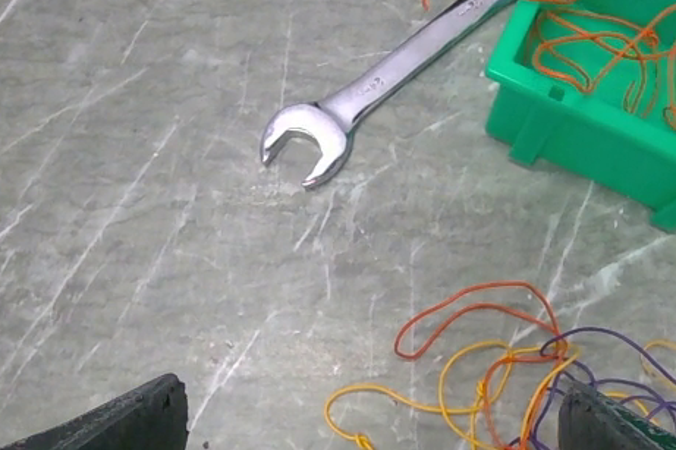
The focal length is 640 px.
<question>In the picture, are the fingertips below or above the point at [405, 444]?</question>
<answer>The fingertips appear above the point at [405, 444] in the picture.</answer>
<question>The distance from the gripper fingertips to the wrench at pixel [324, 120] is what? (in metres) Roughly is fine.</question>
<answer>The wrench at pixel [324, 120] is 0.25 metres away.</answer>
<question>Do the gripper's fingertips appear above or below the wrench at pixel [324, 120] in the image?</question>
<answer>In the image, the gripper's fingertips are below the wrench at pixel [324, 120].</answer>
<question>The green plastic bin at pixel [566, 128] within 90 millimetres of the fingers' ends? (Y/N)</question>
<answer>N.</answer>
